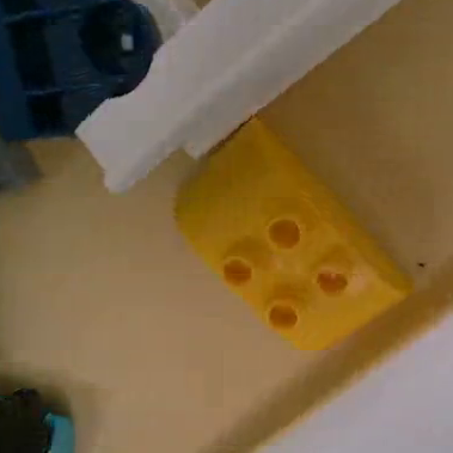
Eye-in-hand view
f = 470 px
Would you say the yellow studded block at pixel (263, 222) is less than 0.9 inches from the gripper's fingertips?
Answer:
Nope.
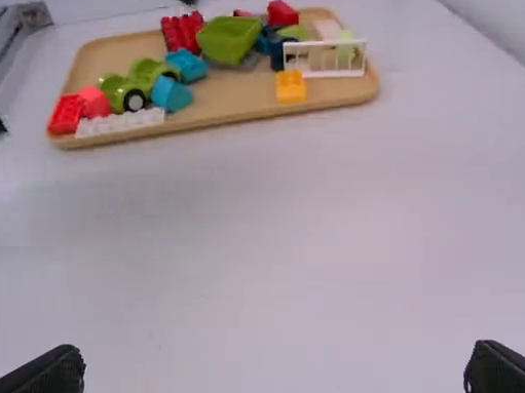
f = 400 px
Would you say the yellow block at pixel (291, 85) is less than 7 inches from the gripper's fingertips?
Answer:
Nope.
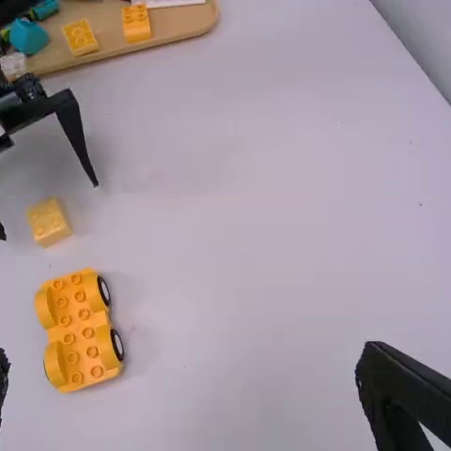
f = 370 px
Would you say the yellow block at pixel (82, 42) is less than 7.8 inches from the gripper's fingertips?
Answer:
Nope.
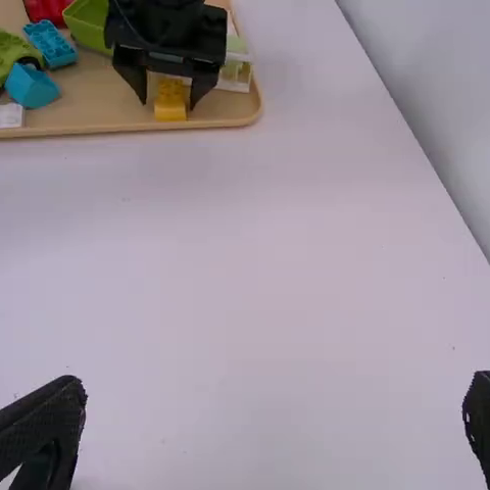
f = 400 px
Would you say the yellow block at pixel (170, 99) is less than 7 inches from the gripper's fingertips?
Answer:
Nope.
